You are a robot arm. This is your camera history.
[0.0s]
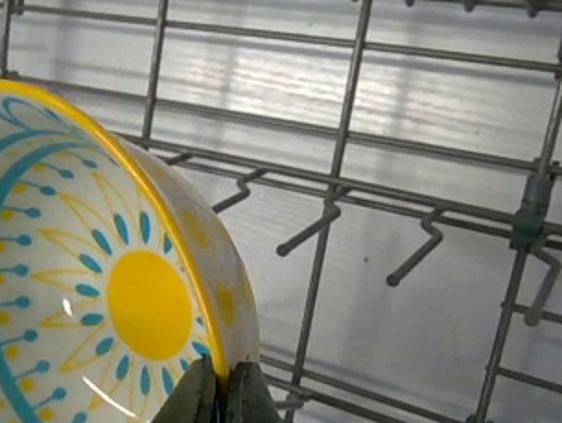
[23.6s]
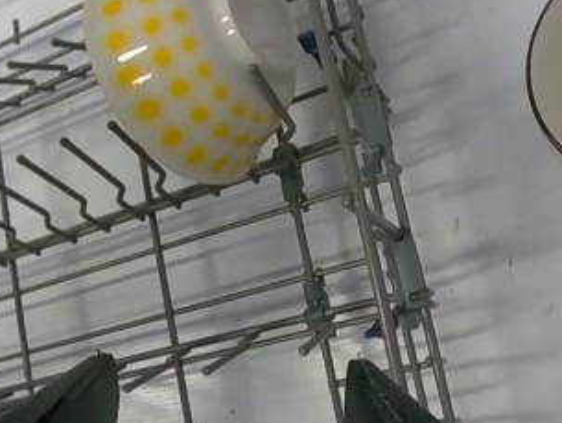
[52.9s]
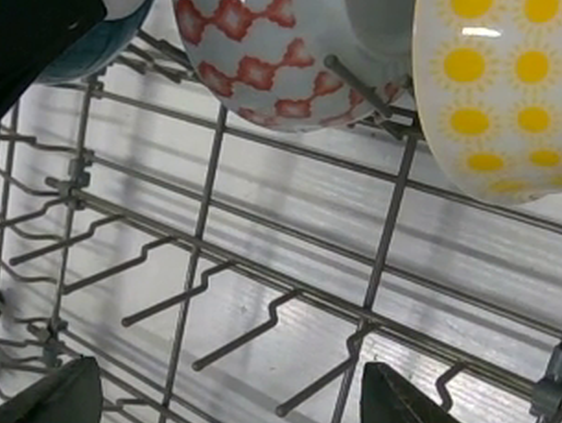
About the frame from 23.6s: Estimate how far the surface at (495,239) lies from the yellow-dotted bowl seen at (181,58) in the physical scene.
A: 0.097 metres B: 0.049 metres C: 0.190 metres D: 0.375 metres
C
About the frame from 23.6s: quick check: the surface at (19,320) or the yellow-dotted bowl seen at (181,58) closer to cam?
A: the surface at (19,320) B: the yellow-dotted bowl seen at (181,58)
B
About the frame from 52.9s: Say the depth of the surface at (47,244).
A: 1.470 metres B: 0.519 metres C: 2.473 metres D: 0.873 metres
B
